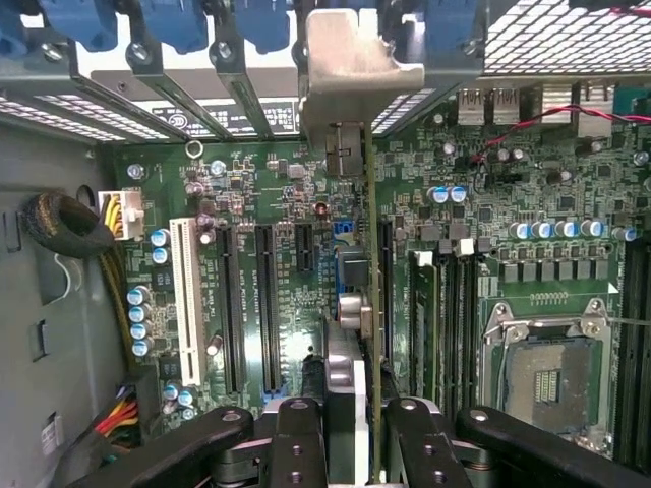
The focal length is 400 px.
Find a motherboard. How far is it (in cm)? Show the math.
Location: (500, 251)
Endpoints: (126, 260), (620, 289)
Size in the image = √((620 - 126)² + (289 - 260)²) = 495 px
Real size ≈ 27.3 cm
Distance from the camera = focal length × real size / size in the image = 400 × 27.3 / 495 = 22.1 cm
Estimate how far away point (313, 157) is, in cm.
20.7
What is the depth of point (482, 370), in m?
0.23
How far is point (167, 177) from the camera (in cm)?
20.5
